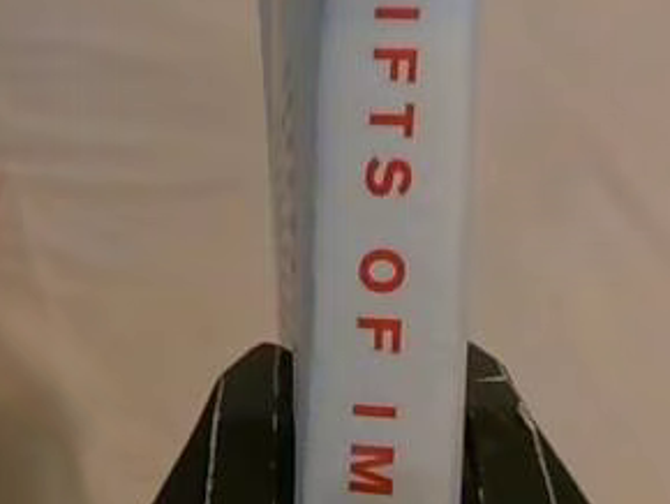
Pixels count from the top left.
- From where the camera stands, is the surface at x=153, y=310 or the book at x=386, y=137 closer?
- the book at x=386, y=137
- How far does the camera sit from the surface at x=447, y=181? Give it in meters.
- 0.066 m
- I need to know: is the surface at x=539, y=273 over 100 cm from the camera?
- no
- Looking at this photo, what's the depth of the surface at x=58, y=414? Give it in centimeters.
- 50.4 cm
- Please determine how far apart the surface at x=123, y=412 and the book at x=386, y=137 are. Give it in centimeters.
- 46.0 cm
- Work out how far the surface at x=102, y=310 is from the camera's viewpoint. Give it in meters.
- 0.548 m
